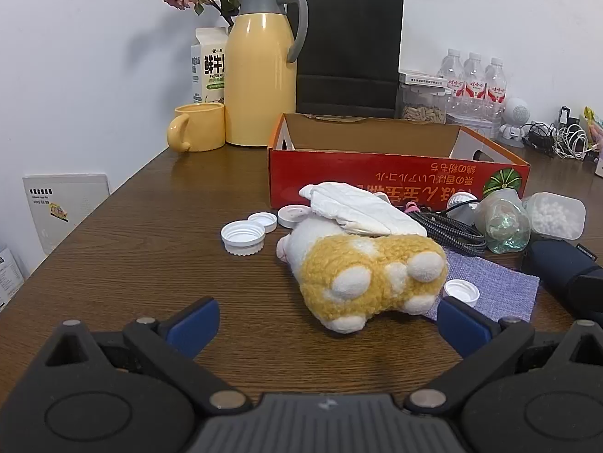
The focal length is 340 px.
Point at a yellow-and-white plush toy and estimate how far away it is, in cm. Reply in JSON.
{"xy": [350, 278], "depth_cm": 20.3}
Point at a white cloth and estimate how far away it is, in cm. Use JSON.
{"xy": [360, 212], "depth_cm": 27.6}
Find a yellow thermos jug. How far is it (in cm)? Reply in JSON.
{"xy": [261, 52], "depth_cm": 54.6}
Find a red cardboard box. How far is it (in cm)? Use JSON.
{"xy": [421, 161], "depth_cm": 37.4}
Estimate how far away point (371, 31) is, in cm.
66.5
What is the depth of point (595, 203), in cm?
49.9
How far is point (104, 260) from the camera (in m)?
0.280
